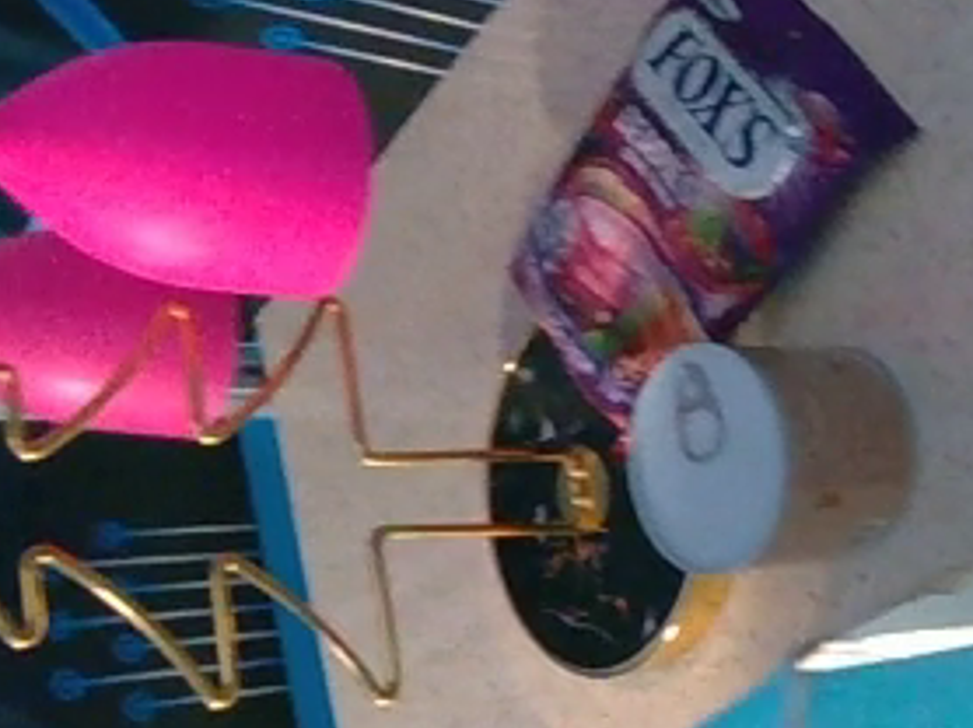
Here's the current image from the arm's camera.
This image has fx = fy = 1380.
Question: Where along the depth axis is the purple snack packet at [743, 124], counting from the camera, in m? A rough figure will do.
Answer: approx. 0.47 m

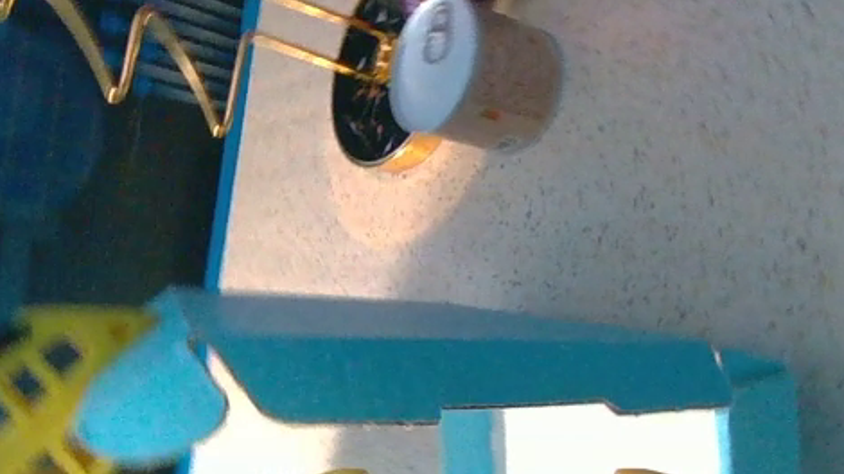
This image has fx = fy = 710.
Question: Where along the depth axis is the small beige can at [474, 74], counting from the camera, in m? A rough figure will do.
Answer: approx. 0.34 m

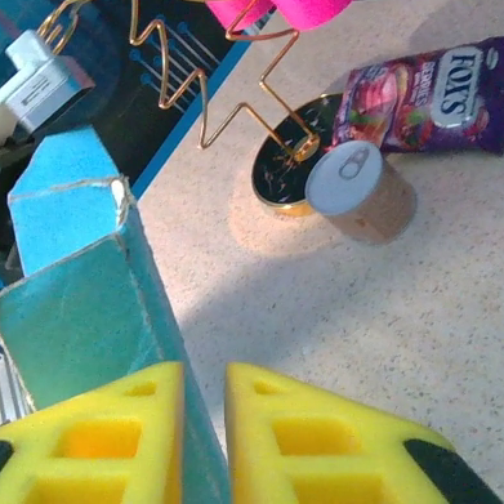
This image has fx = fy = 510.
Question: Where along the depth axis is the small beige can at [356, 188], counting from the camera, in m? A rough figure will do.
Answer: approx. 0.42 m

